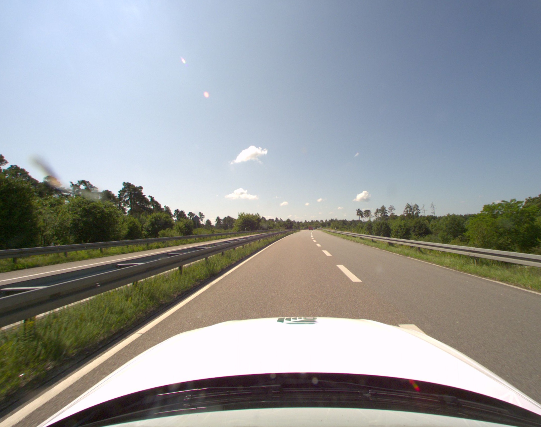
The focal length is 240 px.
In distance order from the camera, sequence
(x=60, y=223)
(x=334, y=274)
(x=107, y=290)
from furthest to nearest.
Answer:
(x=60, y=223) → (x=334, y=274) → (x=107, y=290)

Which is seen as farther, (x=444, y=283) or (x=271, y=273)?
(x=271, y=273)

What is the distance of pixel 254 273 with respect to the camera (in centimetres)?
808

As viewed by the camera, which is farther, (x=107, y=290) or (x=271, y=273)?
(x=271, y=273)

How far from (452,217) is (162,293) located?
82132 mm

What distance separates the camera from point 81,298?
3598mm

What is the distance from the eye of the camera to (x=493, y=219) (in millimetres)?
37761

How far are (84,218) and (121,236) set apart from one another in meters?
11.3

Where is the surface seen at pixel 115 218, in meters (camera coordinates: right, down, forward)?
(-23.05, 0.77, 39.13)

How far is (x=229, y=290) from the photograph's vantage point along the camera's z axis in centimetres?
591

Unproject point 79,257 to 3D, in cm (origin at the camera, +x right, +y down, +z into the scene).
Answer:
(-905, 210, 1255)

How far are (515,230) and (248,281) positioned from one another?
5050 centimetres

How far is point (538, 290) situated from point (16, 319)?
30.0 ft

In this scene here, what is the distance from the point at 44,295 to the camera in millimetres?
3113

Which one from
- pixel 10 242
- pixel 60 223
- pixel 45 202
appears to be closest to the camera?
pixel 10 242

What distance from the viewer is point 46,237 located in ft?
101

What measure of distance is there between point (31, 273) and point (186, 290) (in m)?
6.68

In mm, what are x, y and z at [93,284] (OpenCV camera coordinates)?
(-2634, 1072, 3911)

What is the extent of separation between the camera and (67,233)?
36.4 metres

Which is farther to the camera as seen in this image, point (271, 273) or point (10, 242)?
point (10, 242)

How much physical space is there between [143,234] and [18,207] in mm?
34325

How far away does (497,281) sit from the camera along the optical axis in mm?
6025

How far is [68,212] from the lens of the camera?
3726 cm
